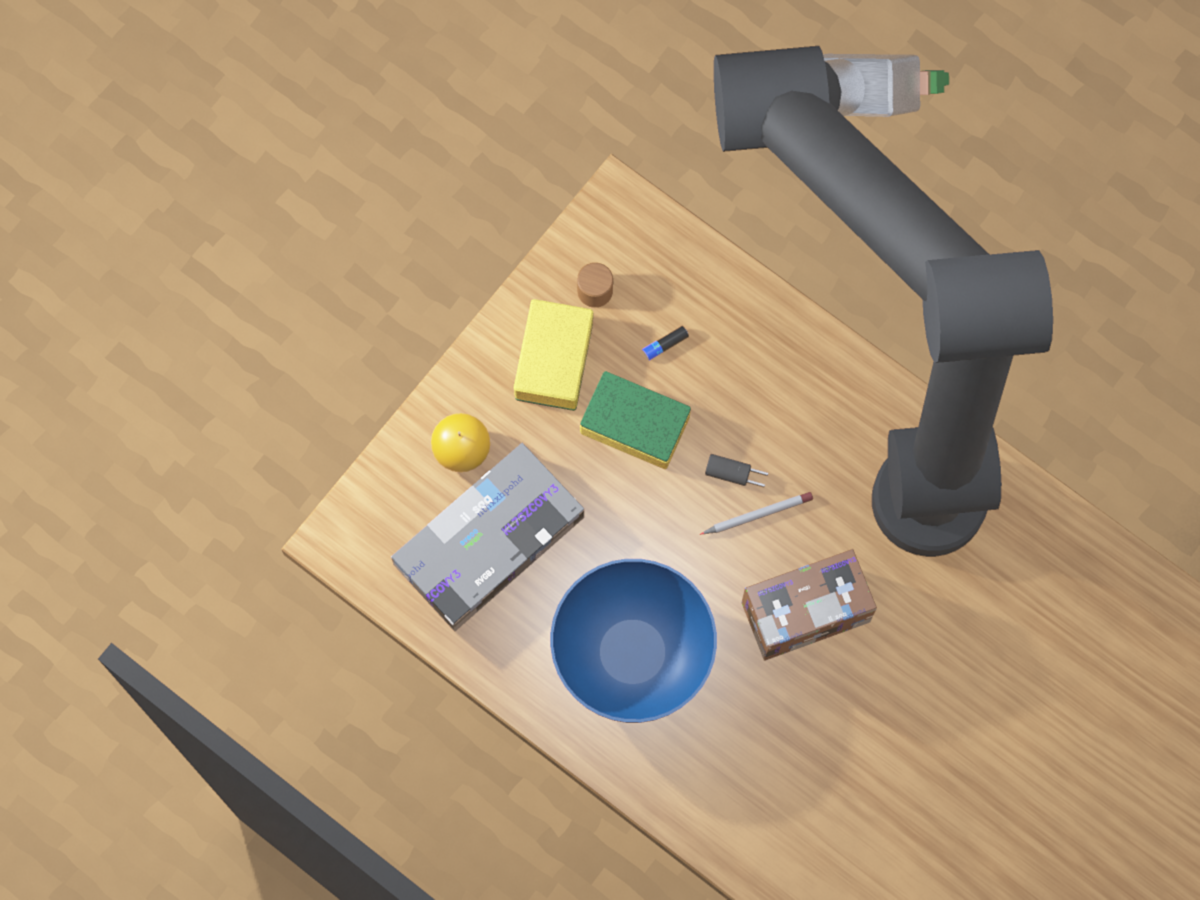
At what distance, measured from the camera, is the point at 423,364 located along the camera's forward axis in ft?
12.24

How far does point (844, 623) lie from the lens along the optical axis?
2.74 m

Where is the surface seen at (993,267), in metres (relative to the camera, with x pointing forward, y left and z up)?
(2.350, -0.339, 0.157)

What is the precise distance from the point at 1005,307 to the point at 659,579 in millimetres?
575

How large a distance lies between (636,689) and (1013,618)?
1.291 feet

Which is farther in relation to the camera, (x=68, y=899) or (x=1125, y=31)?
(x=1125, y=31)

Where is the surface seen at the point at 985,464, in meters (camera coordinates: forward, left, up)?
(2.661, -0.376, -0.014)

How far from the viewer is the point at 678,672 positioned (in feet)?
9.08

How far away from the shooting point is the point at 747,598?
8.988 ft

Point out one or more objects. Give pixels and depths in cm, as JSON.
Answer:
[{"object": "battery", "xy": [665, 343], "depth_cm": 285.8}, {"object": "box", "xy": [488, 537], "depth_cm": 277.6}]

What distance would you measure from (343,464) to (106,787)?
0.53 m

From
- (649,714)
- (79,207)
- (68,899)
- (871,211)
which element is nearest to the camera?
(871,211)

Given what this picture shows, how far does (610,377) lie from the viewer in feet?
9.27

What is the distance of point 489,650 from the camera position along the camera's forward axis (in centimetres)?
278.3

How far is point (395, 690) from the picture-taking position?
142.04 inches

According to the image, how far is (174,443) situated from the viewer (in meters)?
3.70

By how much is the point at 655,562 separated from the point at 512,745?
0.91m
